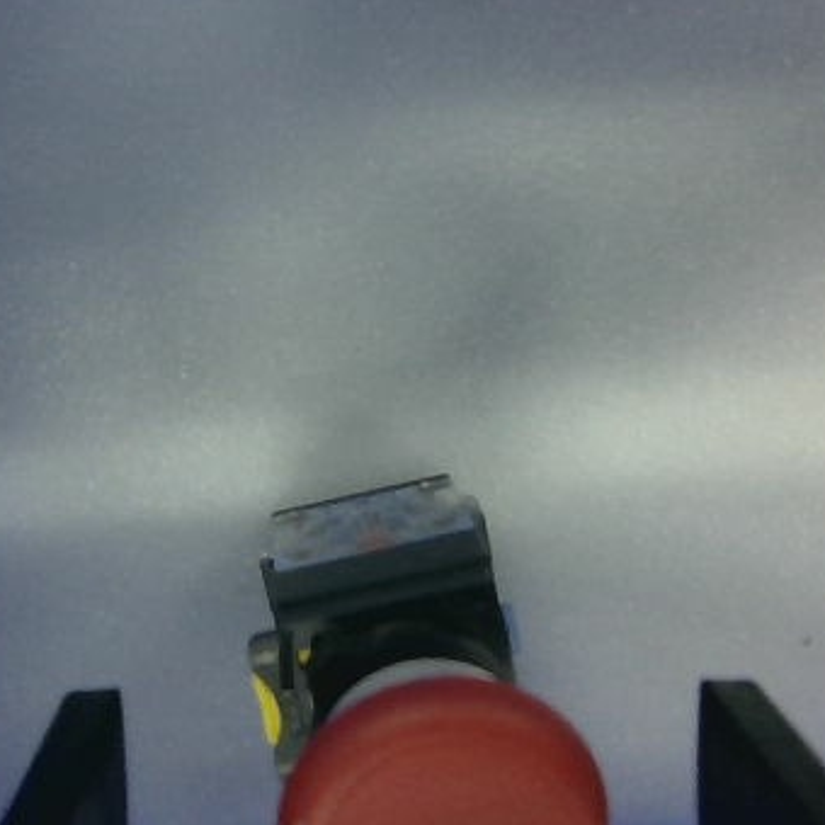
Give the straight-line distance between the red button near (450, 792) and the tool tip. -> 2.6 cm
